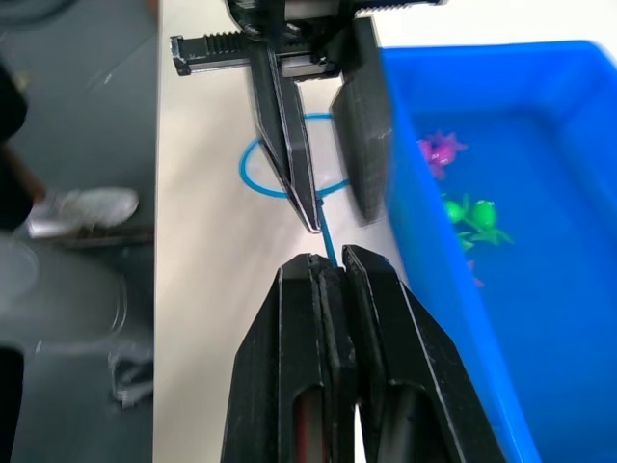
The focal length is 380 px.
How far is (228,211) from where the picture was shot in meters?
0.312

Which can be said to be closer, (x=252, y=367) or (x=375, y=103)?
(x=252, y=367)

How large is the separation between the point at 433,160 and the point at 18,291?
0.371 metres

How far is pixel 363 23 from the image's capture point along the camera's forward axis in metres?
0.134

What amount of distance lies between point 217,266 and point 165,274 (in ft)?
0.125

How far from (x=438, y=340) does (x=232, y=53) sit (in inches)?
4.99

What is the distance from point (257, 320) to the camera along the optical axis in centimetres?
6.7

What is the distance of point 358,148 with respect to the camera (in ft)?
0.416

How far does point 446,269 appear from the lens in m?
0.204

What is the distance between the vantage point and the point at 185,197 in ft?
1.034

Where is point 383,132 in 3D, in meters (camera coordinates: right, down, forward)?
(0.025, -0.032, 0.125)

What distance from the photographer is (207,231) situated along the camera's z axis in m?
0.302

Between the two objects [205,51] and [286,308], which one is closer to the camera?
[286,308]

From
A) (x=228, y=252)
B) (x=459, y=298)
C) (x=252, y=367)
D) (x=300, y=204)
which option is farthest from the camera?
(x=228, y=252)

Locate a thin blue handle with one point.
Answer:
(326, 241)

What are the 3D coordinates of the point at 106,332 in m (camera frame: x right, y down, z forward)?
(-0.235, 0.120, 0.437)

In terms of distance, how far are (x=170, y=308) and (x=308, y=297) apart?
225 millimetres

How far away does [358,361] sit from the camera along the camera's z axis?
0.214ft
